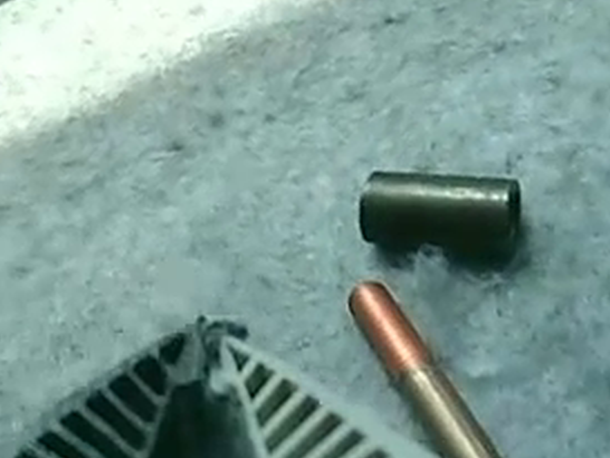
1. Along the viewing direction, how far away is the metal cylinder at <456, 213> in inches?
The distance from the camera to the metal cylinder at <456, 213> is 9 inches.
